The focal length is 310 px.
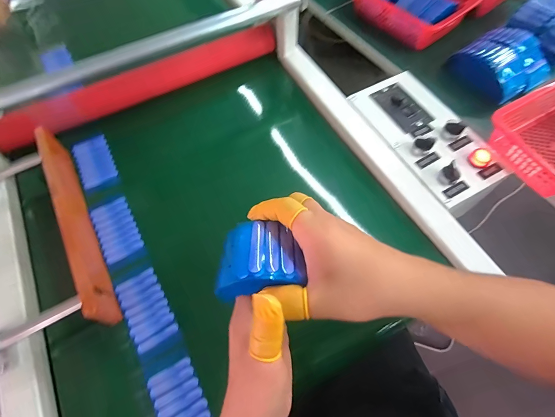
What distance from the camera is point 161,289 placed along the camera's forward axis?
406 mm

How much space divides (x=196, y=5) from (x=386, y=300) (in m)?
1.067

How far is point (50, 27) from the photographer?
709mm

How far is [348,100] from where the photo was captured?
1.741 feet

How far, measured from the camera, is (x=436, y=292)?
0.722 ft

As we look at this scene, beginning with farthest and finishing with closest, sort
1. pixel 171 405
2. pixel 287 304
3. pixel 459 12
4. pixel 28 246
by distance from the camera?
pixel 459 12 > pixel 28 246 > pixel 171 405 > pixel 287 304

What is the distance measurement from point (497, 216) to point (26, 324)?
4.638 ft

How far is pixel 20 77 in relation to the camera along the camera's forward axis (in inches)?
24.09

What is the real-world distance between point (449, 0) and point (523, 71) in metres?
0.223

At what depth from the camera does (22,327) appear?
37.2 centimetres

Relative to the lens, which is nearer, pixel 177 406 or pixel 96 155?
pixel 177 406

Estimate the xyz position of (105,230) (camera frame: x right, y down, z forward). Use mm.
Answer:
(-249, 32, 446)

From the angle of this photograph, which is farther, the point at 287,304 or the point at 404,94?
the point at 404,94

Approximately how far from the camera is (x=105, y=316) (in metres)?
0.353

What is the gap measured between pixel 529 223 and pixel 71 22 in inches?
60.18

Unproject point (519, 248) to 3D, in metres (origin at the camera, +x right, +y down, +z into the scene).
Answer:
(0.926, 0.154, 1.178)

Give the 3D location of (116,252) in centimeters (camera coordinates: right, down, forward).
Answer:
(-22.4, 6.1, 42.9)

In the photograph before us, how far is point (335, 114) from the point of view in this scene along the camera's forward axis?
0.513 metres

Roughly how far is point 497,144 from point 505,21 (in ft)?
1.262

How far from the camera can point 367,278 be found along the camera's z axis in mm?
214

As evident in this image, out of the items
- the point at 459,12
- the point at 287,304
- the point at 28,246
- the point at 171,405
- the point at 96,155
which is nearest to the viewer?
the point at 287,304

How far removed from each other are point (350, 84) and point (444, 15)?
1.438ft

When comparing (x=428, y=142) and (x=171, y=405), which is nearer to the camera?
(x=171, y=405)
